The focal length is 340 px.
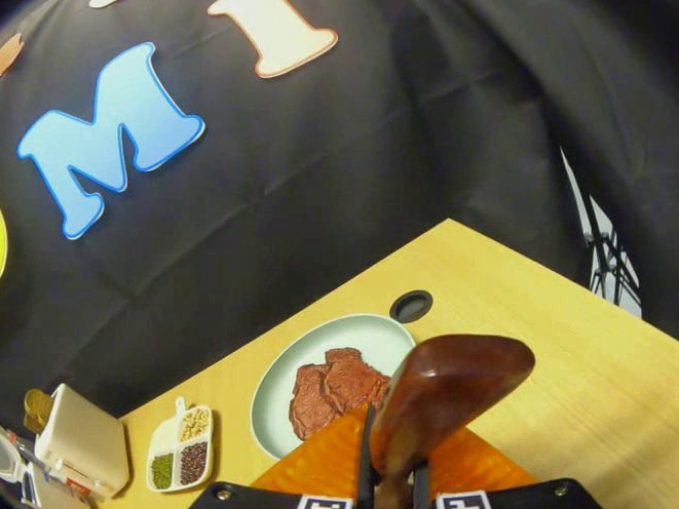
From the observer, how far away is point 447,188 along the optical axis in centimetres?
59.0

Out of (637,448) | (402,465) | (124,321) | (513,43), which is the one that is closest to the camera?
(402,465)

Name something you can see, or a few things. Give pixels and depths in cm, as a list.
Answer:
- dark wooden spoon [449, 381]: 6.1 cm
- wooden table [634, 406]: 13.4 cm

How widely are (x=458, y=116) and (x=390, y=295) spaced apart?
15.27 inches

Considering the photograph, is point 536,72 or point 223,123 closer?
point 536,72

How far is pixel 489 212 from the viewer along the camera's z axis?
0.573 m

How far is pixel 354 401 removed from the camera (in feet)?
0.891

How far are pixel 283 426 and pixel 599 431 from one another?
29.8cm

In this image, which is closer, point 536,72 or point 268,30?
point 536,72

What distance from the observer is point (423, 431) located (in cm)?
7.3

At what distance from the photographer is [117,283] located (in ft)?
1.754

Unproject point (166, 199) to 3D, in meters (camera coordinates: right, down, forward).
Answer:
(-0.310, -0.112, 0.525)

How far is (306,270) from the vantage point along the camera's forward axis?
23.73 inches

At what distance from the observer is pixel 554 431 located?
164 millimetres

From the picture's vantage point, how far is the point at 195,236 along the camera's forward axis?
552 millimetres

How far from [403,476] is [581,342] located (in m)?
0.216

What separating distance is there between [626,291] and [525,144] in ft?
1.519

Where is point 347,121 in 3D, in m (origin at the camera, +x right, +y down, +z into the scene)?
(0.007, -0.262, 0.535)
